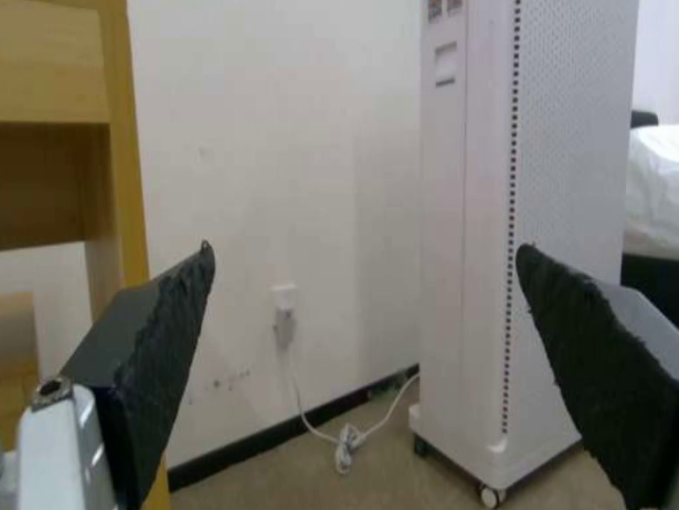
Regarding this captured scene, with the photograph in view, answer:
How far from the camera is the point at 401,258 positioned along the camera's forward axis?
1615mm

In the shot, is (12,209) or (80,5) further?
(12,209)

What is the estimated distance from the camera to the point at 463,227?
1.059m

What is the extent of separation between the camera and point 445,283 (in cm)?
112.0

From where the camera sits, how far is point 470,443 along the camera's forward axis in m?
1.095

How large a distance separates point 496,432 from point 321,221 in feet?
2.288

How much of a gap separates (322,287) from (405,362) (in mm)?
466

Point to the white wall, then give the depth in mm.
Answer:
(304, 130), 1333 mm

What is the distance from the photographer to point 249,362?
4.208ft

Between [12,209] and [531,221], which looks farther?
[531,221]

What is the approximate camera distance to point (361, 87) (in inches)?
56.86

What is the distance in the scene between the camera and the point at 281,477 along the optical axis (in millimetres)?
1208

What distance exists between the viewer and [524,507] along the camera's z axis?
107.2 centimetres

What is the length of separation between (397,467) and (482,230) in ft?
1.894

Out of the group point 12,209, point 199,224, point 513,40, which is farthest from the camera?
point 199,224

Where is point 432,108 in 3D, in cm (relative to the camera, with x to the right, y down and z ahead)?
(23.7, -28.2, 111.1)

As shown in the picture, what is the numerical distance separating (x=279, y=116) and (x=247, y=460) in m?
0.784

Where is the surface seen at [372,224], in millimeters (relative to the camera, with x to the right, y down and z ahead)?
(115, -80, 1520)
